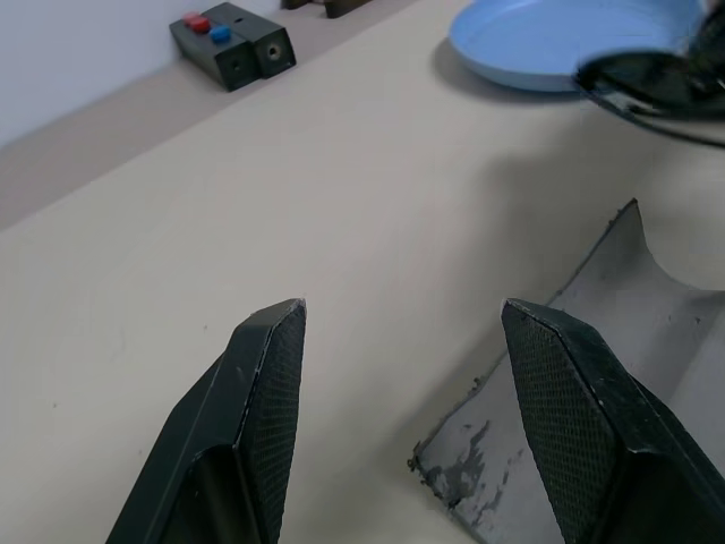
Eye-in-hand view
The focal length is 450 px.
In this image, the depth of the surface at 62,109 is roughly 19.0 inches.
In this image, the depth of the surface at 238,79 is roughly 17.7 inches.
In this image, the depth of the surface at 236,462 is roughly 2.3 inches.
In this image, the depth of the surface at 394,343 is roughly 7.9 inches.
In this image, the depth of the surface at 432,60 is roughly 15.4 inches.
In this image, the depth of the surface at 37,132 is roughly 18.6 inches.
